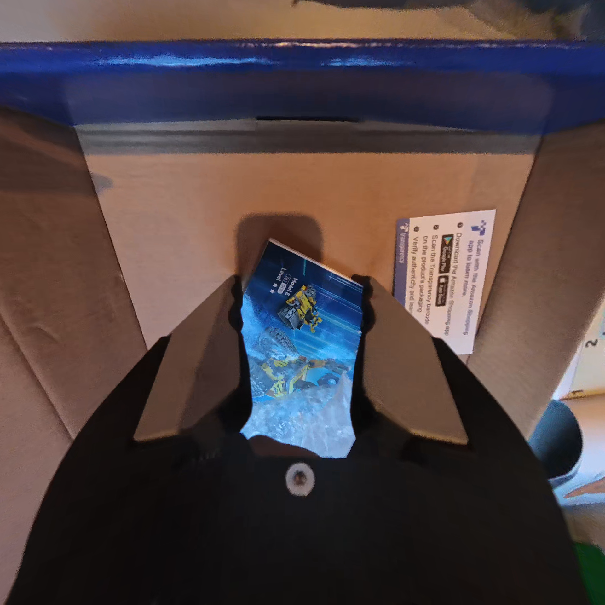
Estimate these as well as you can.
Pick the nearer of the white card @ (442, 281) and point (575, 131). point (575, 131)
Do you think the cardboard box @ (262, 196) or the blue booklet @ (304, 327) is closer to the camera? the cardboard box
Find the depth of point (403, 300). 6.1 inches
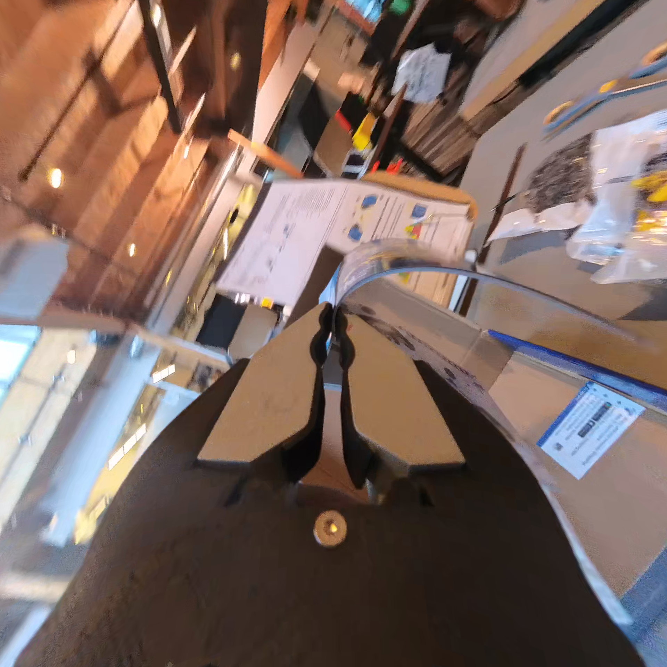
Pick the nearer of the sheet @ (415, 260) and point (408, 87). the sheet @ (415, 260)
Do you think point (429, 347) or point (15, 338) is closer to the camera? point (429, 347)
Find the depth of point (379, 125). 74.9 inches
